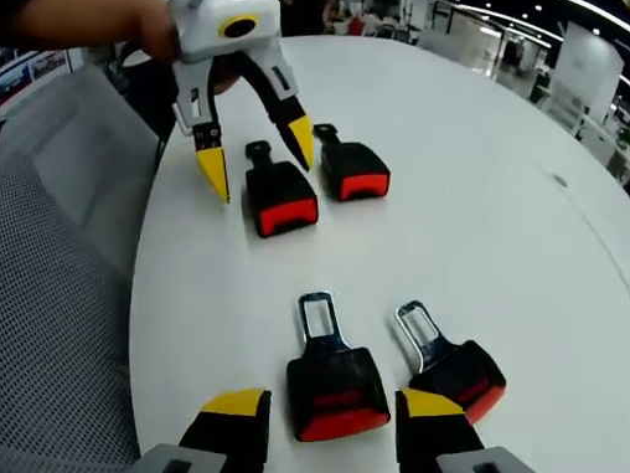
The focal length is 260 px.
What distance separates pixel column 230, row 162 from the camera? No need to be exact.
Approx. 29 centimeters.
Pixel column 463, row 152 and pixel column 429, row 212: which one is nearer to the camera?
Pixel column 429, row 212.
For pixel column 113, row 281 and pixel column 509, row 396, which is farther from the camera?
Pixel column 113, row 281.
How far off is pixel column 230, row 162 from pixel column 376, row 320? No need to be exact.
Approx. 24 centimeters.
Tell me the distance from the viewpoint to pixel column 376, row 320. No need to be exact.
Approx. 17 centimeters.
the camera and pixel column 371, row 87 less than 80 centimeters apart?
Yes.
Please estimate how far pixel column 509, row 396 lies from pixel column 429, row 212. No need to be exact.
Approx. 18 centimeters.
